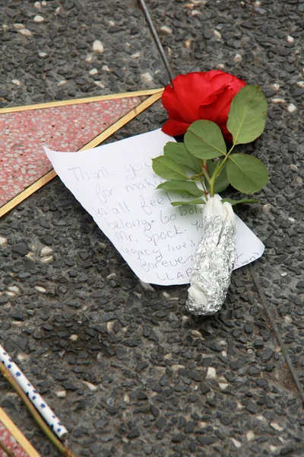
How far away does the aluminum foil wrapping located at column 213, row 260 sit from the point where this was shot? 82.8 cm
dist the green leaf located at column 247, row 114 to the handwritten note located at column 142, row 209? 12.9 cm
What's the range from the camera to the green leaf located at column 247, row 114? 86.6 cm
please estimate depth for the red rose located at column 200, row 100 88.2 cm
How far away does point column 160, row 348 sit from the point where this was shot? 81.4 cm
